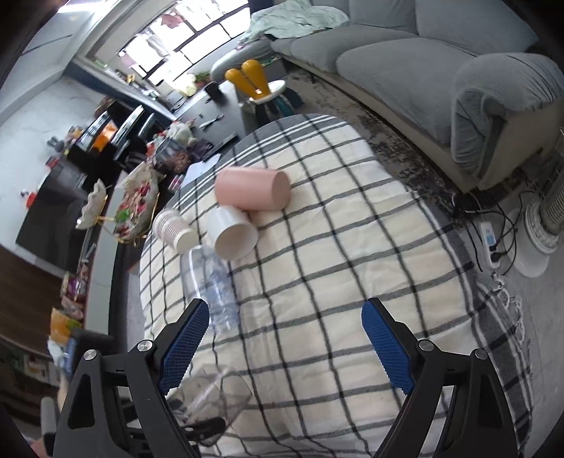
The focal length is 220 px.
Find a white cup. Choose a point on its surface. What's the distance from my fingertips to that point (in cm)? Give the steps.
Where the fingertips would meet: at (286, 302), depth ~ 12.9 cm
White cup: at (232, 233), depth ~ 29.5 cm
Ahead = object depth - fingertip depth = 29.5 - 12.9 = 16.6 cm
Right of the fingertips ~ -7.4 cm
Down from the fingertips ~ -5.0 cm
Straight-line distance = sqrt(ahead**2 + right**2 + down**2) = sqrt(16.6**2 + (-7.4)**2 + (-5.0)**2) = 18.8 cm
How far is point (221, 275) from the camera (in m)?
0.292
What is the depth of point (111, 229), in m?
1.478
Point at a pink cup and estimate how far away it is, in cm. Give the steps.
Pixel: (245, 188)
Opposite edges: (251, 210), (253, 167)
Span in pixels = sqrt((253 - 251)**2 + (210 - 167)**2) = 43 px
True span ~ 6.6 cm
Depth = focal length * true span / span in pixels = 220 * 6.6 / 43 = 33.8 cm
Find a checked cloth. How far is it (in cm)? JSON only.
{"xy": [353, 236], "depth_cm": 26.8}
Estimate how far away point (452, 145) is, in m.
0.385
